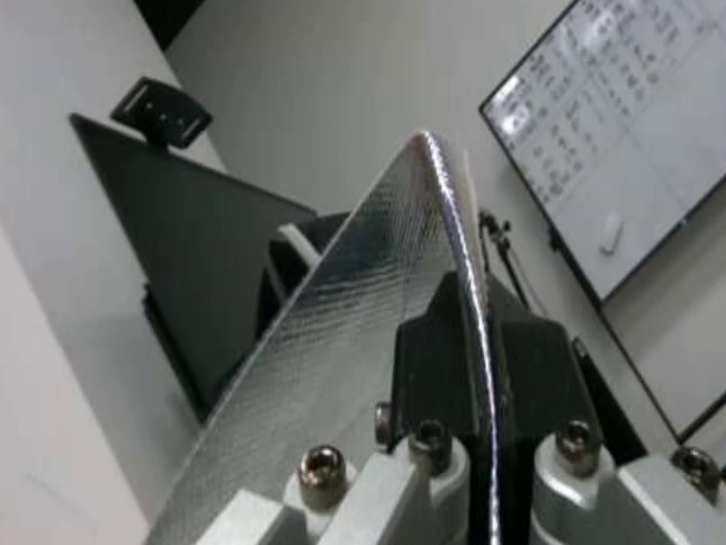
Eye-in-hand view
- the spot at 175,66 distance from lens (feet): 10
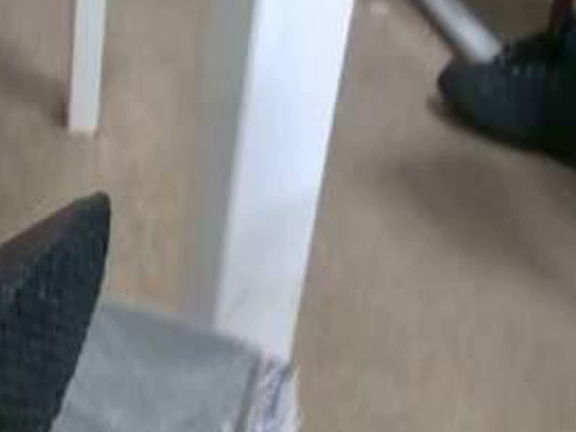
- the spot at 357,73 distance from lens (feet): 3
